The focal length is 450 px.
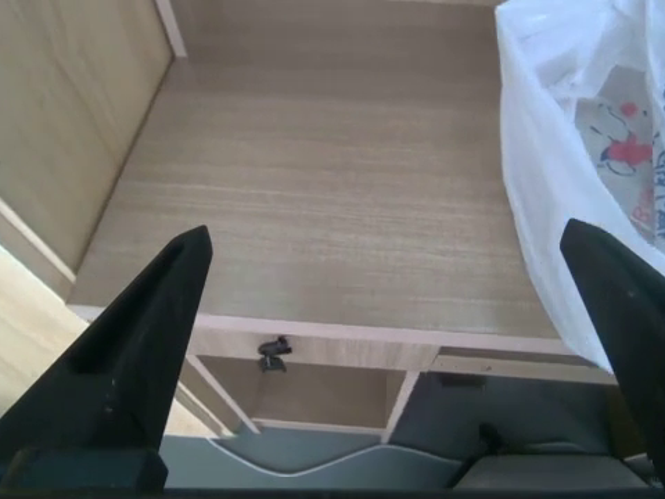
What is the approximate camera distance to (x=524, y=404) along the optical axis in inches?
40.75

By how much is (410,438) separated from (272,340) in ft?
2.30

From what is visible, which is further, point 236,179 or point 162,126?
point 162,126

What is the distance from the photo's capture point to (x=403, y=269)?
39.6 cm

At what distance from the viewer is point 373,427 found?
899 mm

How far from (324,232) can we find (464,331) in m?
0.15

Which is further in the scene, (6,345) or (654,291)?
(6,345)

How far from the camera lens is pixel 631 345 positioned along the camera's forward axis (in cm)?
9.8

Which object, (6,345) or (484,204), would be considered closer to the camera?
(484,204)

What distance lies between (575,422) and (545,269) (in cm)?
84.6

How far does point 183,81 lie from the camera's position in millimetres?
539

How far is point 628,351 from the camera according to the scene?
99 millimetres

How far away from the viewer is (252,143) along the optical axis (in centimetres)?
48.2

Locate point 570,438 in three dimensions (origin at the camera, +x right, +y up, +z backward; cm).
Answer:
(51.7, -41.2, -99.3)

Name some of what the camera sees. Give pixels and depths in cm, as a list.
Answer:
- bag (633, 180): 45.0 cm

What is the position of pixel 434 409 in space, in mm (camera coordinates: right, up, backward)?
(228, -358, -1031)

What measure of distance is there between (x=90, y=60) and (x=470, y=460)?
0.98 meters

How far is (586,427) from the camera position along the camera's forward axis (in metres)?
1.00
